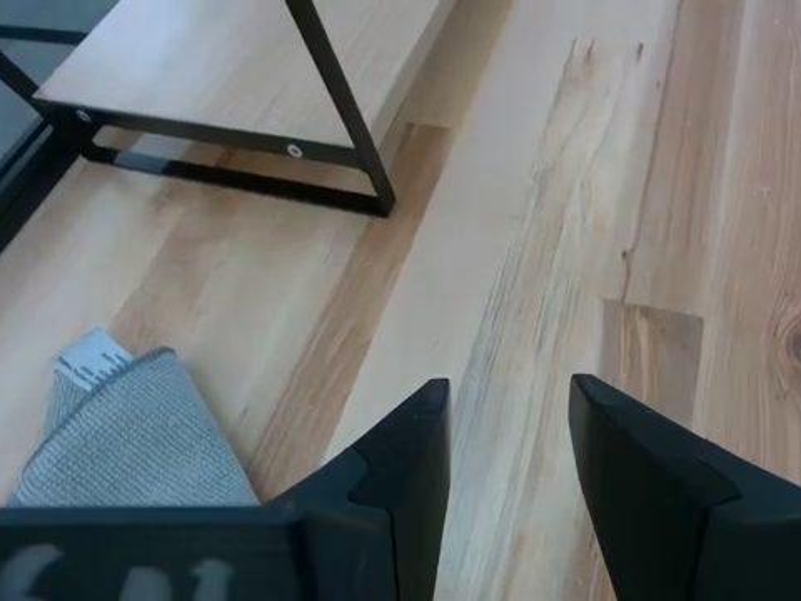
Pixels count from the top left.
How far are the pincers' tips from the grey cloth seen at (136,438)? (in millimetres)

156 mm.

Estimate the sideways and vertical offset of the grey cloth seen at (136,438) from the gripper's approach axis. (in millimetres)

127 mm left and 56 mm down.

